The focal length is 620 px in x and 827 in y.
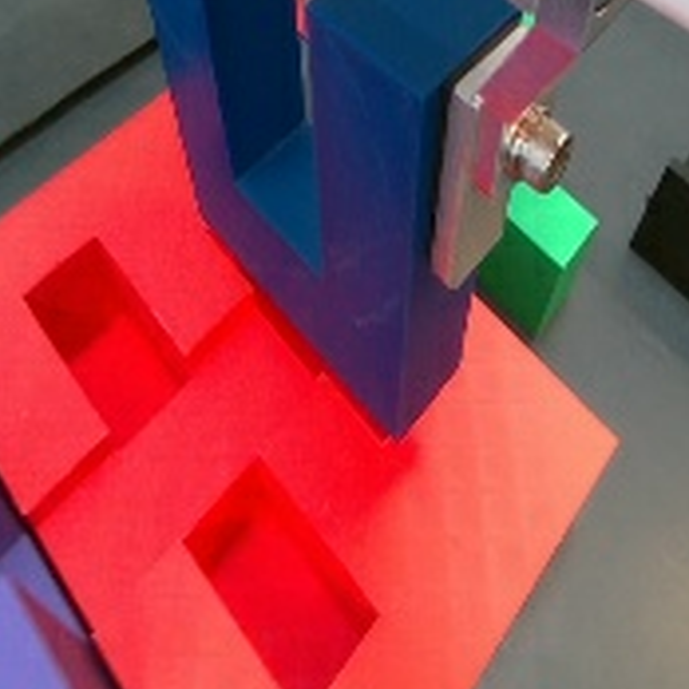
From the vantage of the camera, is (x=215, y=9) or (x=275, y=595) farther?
(x=275, y=595)

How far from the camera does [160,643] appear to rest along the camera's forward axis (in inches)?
7.91

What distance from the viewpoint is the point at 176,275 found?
25.6 cm

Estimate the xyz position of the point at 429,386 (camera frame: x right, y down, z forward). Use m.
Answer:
(0.026, 0.009, 0.186)

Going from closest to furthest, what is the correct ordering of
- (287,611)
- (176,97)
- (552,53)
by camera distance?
1. (552,53)
2. (176,97)
3. (287,611)

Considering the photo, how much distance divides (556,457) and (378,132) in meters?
0.141

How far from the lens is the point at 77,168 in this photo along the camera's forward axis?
27.5 cm

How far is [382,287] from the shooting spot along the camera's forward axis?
6.00 inches

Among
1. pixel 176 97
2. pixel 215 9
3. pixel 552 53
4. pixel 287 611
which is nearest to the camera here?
pixel 552 53

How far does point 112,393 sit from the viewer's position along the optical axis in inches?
10.99

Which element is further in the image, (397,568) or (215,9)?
(397,568)

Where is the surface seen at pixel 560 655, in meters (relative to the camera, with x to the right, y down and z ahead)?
(0.088, 0.095, 0.252)

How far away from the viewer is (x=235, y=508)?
0.801 feet

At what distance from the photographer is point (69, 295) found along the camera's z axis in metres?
0.268

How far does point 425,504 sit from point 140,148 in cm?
17.4

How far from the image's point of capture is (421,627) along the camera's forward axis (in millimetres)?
204

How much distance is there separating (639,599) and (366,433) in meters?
0.134

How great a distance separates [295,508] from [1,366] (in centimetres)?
11.9

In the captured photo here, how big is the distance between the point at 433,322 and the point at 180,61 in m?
0.092

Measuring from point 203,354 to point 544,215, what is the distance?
16.1 centimetres

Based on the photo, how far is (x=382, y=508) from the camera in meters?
0.220

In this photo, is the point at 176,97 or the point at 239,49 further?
the point at 176,97

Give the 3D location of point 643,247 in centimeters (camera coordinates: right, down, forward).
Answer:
(16.2, -4.0, 32.9)
